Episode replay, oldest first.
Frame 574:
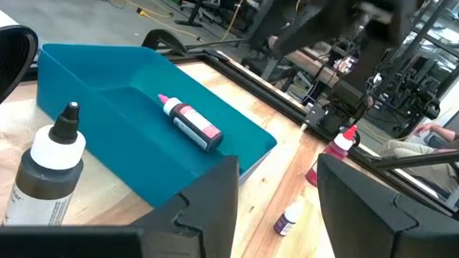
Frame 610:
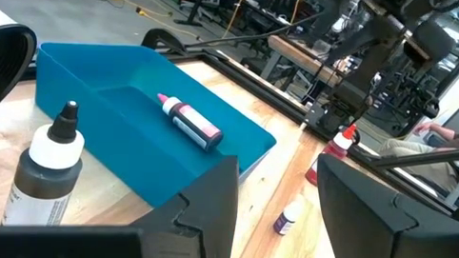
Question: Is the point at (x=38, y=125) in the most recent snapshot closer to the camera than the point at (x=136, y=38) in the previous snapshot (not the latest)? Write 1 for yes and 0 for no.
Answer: 1

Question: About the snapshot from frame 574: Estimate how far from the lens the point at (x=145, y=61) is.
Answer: 19 inches

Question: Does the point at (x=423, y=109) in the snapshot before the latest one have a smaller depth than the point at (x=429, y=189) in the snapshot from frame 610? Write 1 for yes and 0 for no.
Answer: 0

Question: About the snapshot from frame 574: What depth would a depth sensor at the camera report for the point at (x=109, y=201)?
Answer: 12 inches

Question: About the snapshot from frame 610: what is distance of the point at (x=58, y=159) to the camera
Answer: 7 inches

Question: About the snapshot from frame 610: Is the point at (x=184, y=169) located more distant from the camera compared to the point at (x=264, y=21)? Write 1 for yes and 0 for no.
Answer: 0

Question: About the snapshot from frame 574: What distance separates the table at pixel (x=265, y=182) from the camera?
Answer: 18 inches

